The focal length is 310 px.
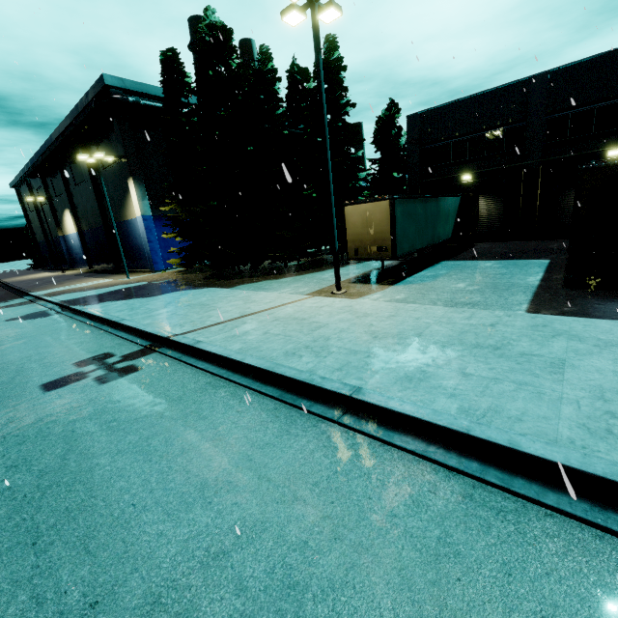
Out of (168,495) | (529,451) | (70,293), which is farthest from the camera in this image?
(70,293)

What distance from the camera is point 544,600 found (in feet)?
7.91

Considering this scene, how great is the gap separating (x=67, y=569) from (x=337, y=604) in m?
2.69

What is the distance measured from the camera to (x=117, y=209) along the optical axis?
31891 mm

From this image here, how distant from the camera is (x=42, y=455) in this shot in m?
4.85

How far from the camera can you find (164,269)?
98.0ft

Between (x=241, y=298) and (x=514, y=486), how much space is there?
11216 mm

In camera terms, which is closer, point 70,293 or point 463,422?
point 463,422

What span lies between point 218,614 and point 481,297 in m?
10.1

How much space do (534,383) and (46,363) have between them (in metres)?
11.7

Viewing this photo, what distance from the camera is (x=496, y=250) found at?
749 inches

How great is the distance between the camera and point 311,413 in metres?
5.07

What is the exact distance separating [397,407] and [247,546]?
2.55 m

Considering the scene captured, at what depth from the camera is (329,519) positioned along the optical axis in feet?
10.7

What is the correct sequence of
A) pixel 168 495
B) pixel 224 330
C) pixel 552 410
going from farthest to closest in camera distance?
1. pixel 224 330
2. pixel 552 410
3. pixel 168 495

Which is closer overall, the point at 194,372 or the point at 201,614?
the point at 201,614

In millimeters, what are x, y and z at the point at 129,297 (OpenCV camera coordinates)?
(-9529, -591, 16438)

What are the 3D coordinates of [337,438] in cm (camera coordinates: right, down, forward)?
(41, 187, 445)

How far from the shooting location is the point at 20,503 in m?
3.95

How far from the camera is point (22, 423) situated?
19.2 feet

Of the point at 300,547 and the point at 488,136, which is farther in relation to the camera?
the point at 488,136

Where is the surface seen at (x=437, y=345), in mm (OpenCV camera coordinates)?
(2704, 759, 6480)

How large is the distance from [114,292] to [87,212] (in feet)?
86.4
